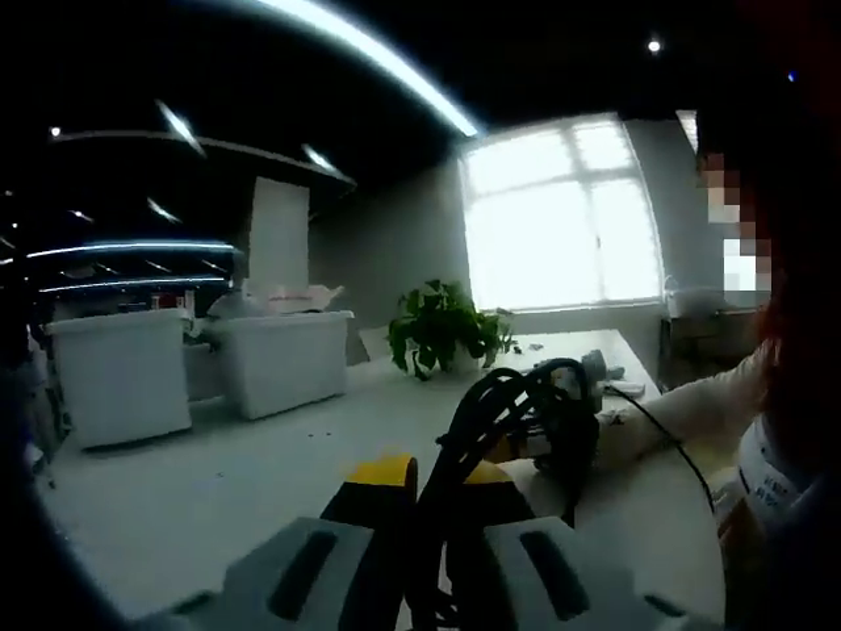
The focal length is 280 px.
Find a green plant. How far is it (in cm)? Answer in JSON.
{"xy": [439, 321], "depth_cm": 88.0}
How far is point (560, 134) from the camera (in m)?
1.934
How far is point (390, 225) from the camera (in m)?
3.059
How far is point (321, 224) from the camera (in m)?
3.844
